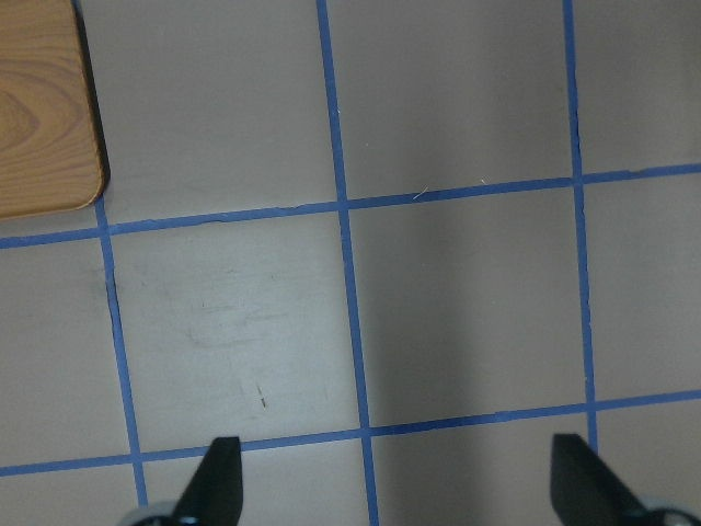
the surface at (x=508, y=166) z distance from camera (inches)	20
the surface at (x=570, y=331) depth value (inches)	21
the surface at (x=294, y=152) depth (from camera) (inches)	20
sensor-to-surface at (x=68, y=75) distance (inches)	19
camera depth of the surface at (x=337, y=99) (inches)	20
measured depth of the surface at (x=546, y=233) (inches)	21
